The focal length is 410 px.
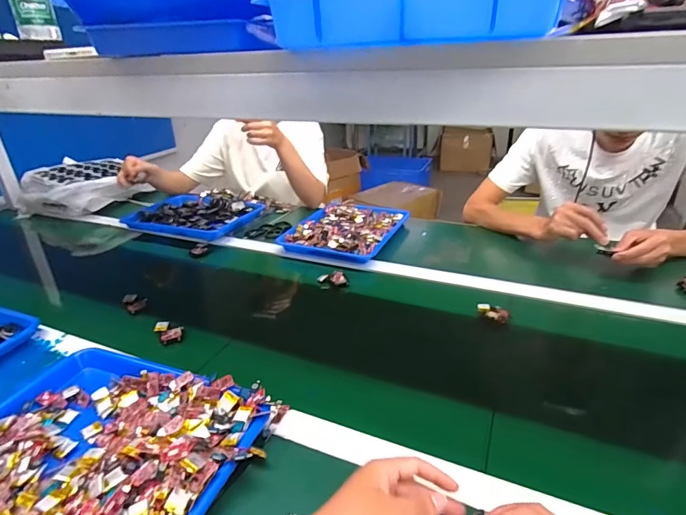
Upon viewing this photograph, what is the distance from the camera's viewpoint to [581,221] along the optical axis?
79.6 centimetres

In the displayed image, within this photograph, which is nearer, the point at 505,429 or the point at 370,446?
the point at 370,446

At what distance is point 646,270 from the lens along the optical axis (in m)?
0.809

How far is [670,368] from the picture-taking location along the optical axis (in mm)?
843

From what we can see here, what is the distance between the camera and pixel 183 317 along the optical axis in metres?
1.273

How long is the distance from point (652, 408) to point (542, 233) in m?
0.439

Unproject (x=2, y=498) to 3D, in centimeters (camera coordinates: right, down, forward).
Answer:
(-33.1, 23.4, 39.5)

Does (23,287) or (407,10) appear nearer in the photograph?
(407,10)

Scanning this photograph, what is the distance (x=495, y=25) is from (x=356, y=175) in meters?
2.373

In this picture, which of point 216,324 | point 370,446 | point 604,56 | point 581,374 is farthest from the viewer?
point 216,324

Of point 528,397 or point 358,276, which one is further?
point 528,397

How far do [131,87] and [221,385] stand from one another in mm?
354

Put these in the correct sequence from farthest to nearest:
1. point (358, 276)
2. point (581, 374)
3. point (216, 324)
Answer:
point (216, 324) → point (581, 374) → point (358, 276)

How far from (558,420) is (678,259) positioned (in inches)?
17.70

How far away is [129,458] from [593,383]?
3.198ft

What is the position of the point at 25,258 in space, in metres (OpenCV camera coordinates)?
(-1.101, 0.004, 1.407)

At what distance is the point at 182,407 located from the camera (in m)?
0.477

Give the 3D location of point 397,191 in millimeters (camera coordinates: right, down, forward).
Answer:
(344, -418, 2578)

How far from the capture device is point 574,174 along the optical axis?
3.165ft

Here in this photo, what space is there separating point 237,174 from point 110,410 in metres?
0.930

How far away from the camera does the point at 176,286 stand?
1177 mm

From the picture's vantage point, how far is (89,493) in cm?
37.0

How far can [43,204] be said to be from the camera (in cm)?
115.0
